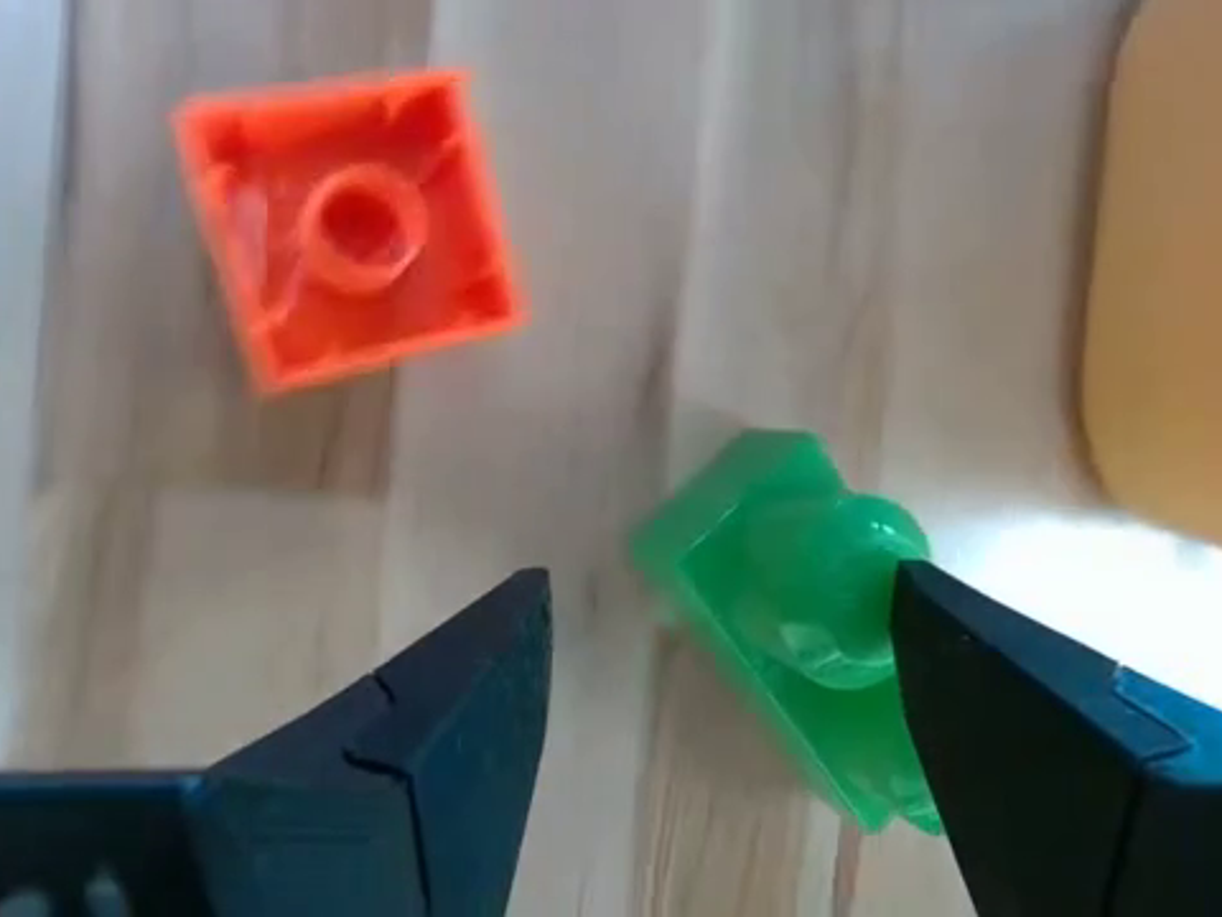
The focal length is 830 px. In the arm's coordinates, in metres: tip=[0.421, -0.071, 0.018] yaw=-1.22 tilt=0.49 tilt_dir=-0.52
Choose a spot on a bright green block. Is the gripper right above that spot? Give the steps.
Bright green block: at (772, 548)
Going straight down, the gripper lands at: (692, 587)
Error right in the picture ≈ 0.009 m
Error up in the picture ≈ 0.006 m
Picture right, in the arm's axes = (cos(yaw), sin(yaw)) = (cos(-1.22), sin(-1.22)) = (0.344, -0.939)
Picture up, in the arm's axes = (-sin(yaw), cos(yaw)) = (0.939, 0.344)
Move = error right × picture right + error up × picture up = 0.009 × (0.344, -0.939) + 0.006 × (0.939, 0.344) = (0.009, -0.006) m
Target = tip + move = (0.421, -0.071) + (0.009, -0.006) = (0.430, -0.077) m
Length of the move = √(0.009² + (-0.006)²) = 0.011 m
Lined up (within 0.02 m)? 0.011 < 0.02, so yes
